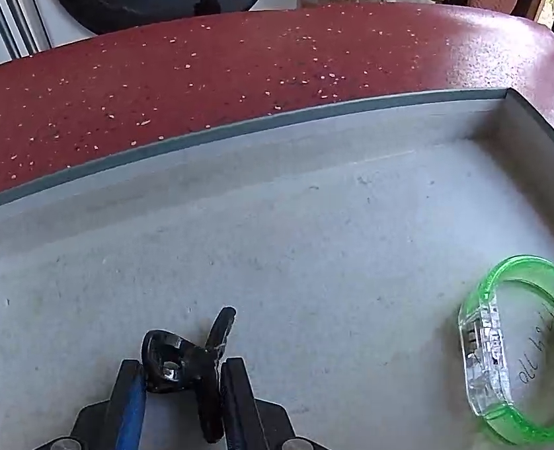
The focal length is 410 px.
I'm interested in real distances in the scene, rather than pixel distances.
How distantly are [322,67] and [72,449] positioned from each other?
0.809 ft

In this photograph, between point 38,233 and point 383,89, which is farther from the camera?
point 383,89

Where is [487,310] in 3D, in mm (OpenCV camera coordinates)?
(79, 28, 134)

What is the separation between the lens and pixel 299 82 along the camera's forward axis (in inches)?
9.37

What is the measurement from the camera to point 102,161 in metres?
0.142

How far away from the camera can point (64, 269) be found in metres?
0.147

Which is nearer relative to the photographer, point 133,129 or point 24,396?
point 24,396

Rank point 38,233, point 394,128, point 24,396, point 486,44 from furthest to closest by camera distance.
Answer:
point 486,44
point 394,128
point 38,233
point 24,396

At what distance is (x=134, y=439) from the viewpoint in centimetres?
8.5

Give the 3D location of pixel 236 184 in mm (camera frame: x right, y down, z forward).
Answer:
(-17, -17, 169)

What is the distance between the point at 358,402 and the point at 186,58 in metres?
0.228

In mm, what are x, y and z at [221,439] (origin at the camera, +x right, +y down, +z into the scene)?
(-15, 66, 113)

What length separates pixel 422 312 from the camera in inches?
5.73

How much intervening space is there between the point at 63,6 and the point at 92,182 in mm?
818

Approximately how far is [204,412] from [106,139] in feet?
0.505

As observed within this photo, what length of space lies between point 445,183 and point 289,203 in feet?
0.263

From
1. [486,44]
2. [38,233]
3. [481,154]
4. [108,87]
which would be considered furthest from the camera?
[486,44]

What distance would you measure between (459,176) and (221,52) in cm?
16.9

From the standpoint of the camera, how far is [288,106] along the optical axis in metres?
0.222

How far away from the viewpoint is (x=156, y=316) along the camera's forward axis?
5.42 inches

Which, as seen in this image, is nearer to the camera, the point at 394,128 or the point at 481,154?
the point at 394,128

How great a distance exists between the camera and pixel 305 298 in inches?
5.74

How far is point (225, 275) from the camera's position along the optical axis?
0.489ft
